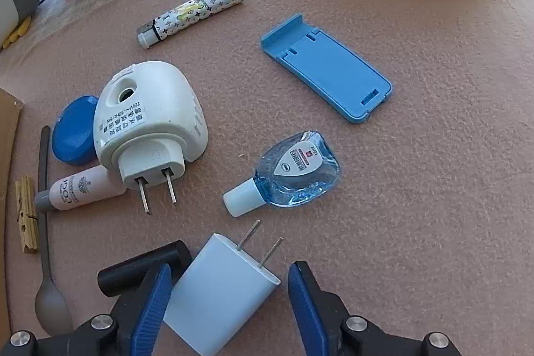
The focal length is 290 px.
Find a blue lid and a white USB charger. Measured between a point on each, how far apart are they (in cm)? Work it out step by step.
Blue lid: pixel (72, 137), depth ≈ 17.1 cm
White USB charger: pixel (222, 297), depth ≈ 11.3 cm
Offset in the image plane ≈ 13.0 cm
Depth offset = 17.1 - 11.3 = 5.8 cm
Total distance = sqrt(offset in the image plane^2 + depth offset^2) = sqrt(13.0^2 + 5.8^2) = 14.2 cm
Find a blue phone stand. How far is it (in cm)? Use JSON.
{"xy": [325, 74], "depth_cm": 14.6}
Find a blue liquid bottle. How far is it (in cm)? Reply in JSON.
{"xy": [287, 174], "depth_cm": 12.6}
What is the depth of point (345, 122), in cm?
14.1
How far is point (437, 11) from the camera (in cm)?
14.0
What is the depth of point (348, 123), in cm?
14.1
